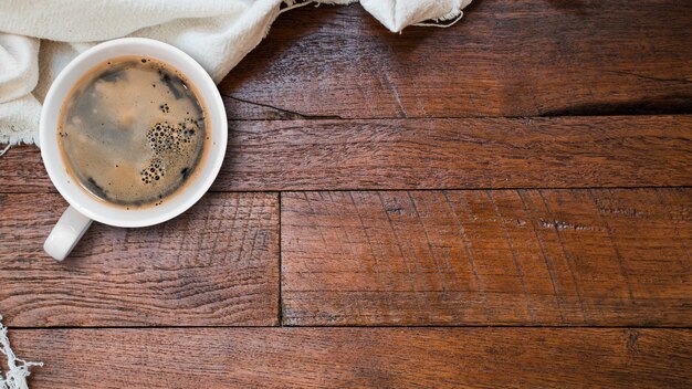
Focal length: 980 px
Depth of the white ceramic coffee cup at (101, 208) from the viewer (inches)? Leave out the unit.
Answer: 18.7
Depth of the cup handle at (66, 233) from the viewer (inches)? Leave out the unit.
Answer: 18.4
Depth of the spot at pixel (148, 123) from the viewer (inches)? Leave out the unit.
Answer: 19.1
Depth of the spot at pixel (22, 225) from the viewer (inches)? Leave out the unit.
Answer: 19.3
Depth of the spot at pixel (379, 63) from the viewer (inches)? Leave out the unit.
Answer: 19.6
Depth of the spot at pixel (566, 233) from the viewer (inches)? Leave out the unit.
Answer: 19.6
